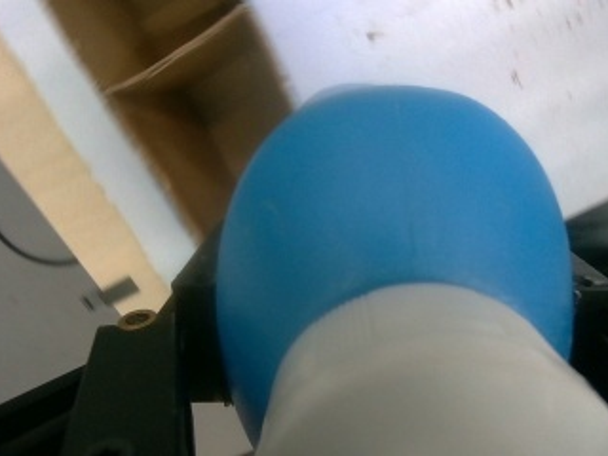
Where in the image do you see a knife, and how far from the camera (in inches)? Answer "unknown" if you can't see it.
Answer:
unknown
Along the viewing direction, how far away is the bottle at x=394, y=236? Answer in inches. Roughly is fine. Answer "unknown" if you can't see it.
Answer:
3
